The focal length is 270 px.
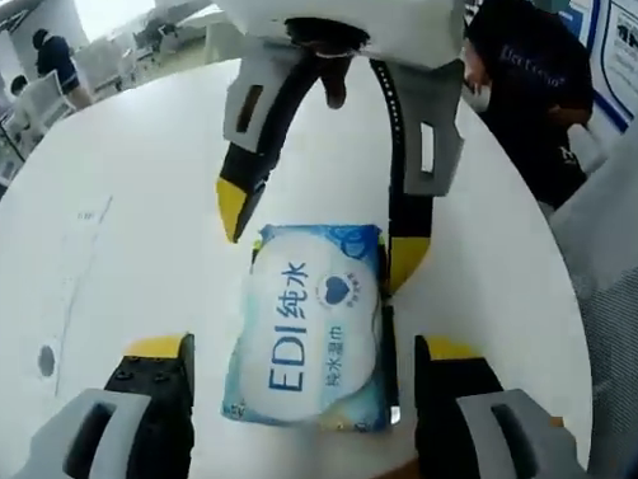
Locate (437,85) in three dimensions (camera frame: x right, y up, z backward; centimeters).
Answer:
(5.0, 6.1, -8.9)

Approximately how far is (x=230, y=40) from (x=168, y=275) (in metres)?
2.22

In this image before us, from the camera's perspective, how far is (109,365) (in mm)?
174

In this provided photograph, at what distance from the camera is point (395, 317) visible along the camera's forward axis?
203 mm

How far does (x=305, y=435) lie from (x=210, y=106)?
474 millimetres

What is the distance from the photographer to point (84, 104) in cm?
172.0

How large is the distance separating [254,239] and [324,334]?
137 mm

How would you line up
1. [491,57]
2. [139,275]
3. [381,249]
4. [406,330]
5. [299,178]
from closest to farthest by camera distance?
[381,249] < [406,330] < [139,275] < [299,178] < [491,57]

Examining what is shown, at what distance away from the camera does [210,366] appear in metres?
0.18

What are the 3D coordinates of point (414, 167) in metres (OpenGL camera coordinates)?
(0.043, 0.031, -0.111)

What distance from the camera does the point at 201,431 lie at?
0.15 metres

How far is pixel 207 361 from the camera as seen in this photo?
0.19 metres

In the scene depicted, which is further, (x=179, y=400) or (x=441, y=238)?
(x=441, y=238)

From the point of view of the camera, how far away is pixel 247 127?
0.12 m

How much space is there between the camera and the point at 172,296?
0.22 metres

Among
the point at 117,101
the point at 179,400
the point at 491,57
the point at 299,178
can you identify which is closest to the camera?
the point at 179,400

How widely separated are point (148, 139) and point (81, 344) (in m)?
0.34

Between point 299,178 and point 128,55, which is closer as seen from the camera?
point 299,178

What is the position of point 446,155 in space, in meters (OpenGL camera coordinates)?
(0.057, 0.036, -0.106)

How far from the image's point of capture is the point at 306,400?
120mm

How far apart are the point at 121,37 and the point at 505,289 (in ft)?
12.91

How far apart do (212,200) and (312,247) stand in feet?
0.55
